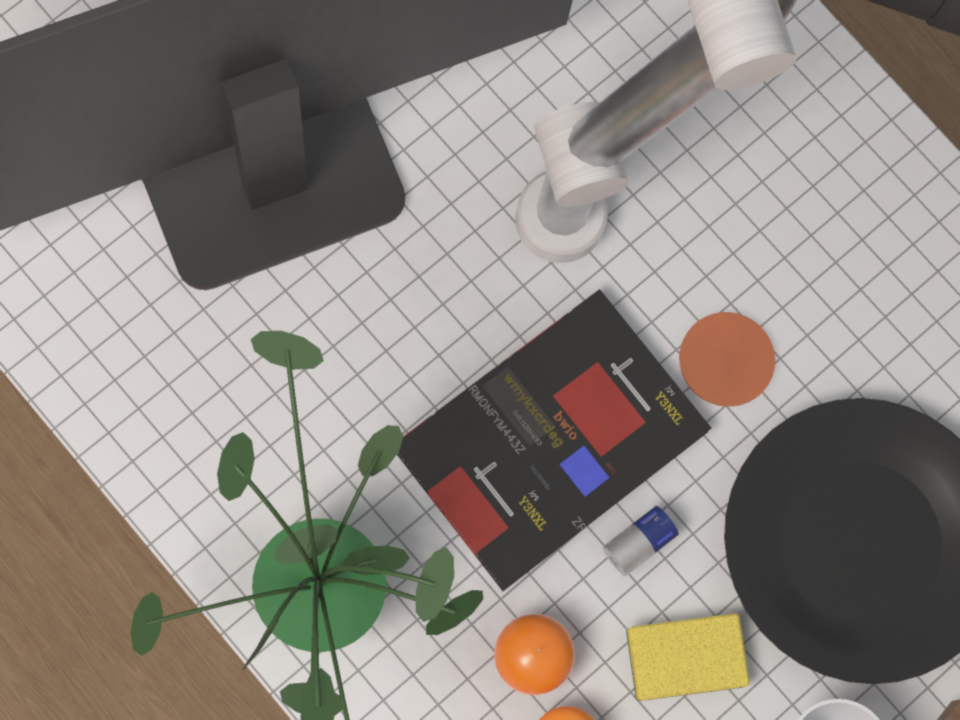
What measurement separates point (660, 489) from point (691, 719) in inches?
8.08

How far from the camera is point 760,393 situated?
5.991 ft

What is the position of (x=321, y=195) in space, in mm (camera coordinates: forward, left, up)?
(1838, 145, 151)

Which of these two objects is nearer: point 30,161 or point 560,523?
point 30,161

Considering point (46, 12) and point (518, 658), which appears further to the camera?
point (46, 12)

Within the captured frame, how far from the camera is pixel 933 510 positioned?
1.811 meters

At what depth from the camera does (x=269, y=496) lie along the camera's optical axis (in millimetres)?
1785

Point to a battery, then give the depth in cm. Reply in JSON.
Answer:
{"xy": [640, 540], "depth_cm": 176.1}

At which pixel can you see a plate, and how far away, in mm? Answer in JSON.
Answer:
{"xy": [851, 540], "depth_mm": 1801}

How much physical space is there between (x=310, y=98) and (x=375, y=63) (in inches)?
2.54

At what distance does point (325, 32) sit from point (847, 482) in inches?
24.91

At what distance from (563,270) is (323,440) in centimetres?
27.0

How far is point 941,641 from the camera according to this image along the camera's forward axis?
1.771 metres

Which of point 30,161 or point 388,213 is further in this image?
point 388,213

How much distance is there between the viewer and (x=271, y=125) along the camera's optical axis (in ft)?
5.368

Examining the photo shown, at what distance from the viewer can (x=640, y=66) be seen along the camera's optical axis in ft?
6.210

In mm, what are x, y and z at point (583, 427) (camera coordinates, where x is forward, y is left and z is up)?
(1794, -93, -60)

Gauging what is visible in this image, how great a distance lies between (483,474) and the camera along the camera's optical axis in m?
1.780

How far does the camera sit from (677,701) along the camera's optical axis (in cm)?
176.5
